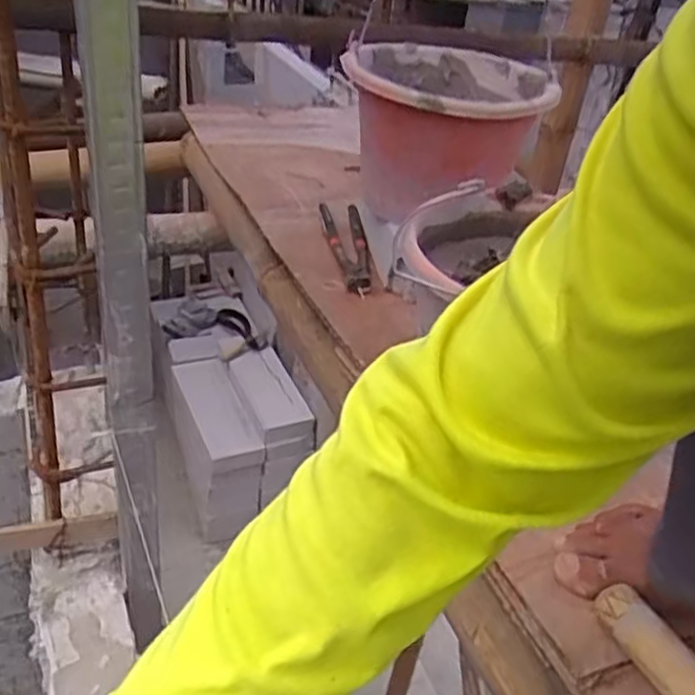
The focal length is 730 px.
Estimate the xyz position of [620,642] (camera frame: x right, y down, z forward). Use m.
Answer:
(0.180, 0.194, 0.478)

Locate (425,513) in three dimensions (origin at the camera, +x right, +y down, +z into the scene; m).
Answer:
(0.030, 0.065, 0.284)

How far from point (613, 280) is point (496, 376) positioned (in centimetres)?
5.6

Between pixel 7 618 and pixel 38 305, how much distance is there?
0.77 meters

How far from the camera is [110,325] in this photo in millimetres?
546

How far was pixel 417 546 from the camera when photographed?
0.29 meters

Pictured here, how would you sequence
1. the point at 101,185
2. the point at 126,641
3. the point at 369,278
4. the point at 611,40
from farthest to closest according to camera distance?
the point at 611,40
the point at 369,278
the point at 126,641
the point at 101,185

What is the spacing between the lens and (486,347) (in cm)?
27.5

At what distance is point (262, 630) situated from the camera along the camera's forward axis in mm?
285

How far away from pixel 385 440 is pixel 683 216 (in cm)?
13.4

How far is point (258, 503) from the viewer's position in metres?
2.73

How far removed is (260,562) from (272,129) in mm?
1005

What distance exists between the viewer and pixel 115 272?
52.8cm

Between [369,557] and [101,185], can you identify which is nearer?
[369,557]

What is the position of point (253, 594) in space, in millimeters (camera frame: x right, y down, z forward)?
(-37, 98, 289)

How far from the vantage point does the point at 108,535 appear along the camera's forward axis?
72.8 centimetres

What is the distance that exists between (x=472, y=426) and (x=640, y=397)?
2.37 inches

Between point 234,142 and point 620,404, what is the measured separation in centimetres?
98.3

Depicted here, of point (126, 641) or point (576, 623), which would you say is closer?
point (576, 623)

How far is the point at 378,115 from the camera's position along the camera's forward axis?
2.460ft

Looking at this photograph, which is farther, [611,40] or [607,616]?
[611,40]

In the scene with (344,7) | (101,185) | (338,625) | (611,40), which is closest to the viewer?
(338,625)

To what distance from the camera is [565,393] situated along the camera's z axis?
9.99 inches
